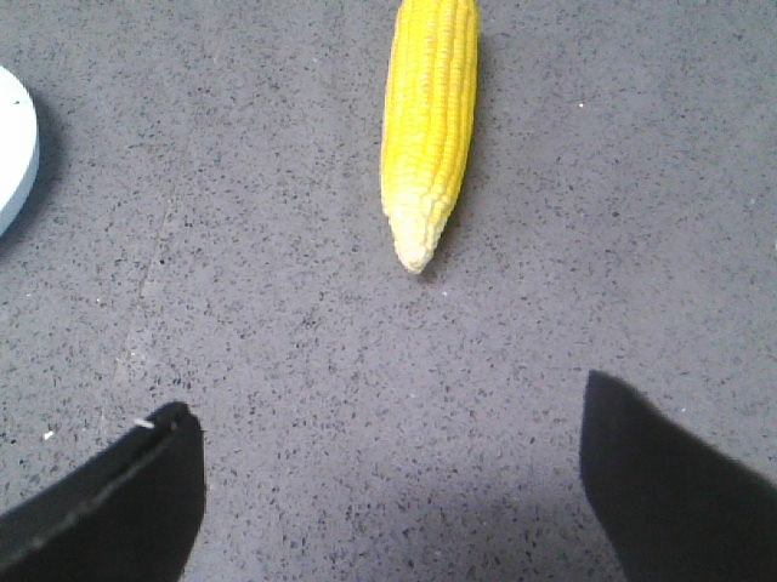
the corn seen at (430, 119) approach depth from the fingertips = 204 millimetres
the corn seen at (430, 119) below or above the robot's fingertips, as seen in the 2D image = above
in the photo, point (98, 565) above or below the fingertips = below
